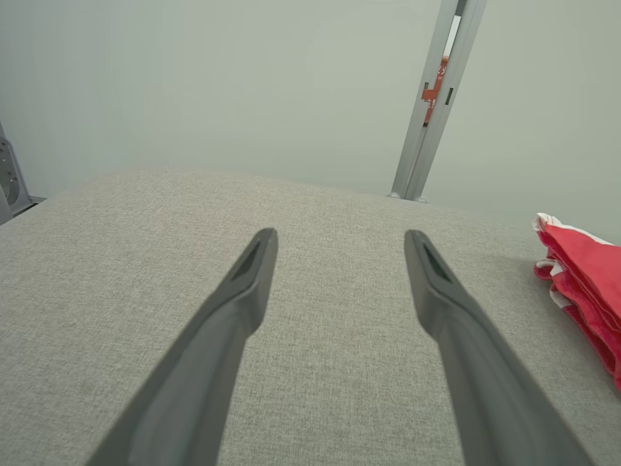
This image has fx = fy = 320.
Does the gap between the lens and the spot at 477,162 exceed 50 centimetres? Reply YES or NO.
YES
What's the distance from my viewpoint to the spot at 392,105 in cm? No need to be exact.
67 centimetres
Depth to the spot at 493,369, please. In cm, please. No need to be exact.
6 centimetres
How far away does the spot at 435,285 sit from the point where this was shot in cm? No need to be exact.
8 centimetres
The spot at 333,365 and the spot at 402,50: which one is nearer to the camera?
the spot at 333,365
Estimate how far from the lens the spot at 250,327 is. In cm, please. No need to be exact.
8 centimetres
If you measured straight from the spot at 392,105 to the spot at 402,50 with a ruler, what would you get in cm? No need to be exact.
11 centimetres
